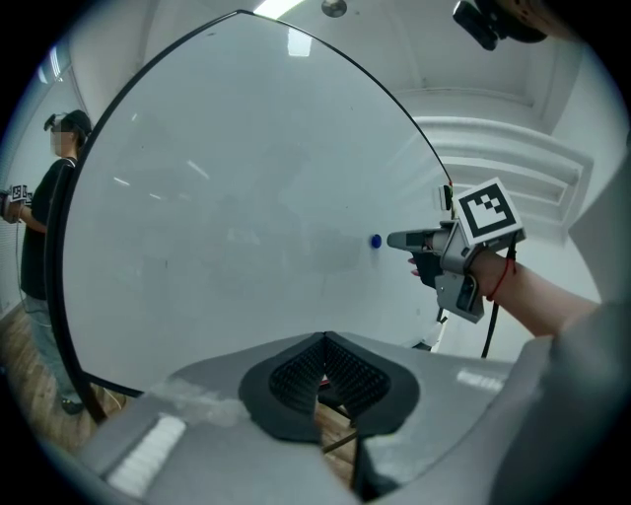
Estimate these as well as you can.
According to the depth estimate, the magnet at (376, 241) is 30.1 centimetres from the camera.
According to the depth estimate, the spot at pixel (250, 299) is 19.1 centimetres from the camera.
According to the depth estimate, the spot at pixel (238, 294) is 18.2 centimetres from the camera.
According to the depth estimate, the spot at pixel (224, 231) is 17.0 centimetres from the camera.
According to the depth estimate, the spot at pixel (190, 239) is 14.9 centimetres from the camera.
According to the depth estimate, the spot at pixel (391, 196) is 33.5 centimetres from the camera.
